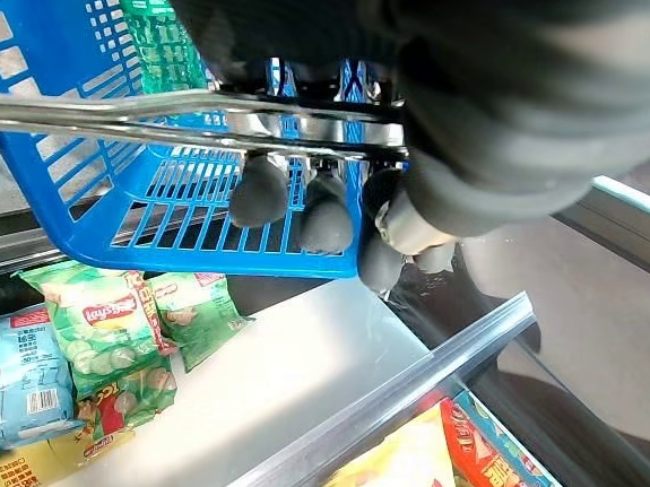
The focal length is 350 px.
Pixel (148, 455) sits 59 cm from the camera.
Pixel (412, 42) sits 6 cm from the camera.
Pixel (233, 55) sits 8 cm from the camera.
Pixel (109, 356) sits 54 cm from the camera.
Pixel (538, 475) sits 55 cm from the camera.
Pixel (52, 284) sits 52 cm from the camera.
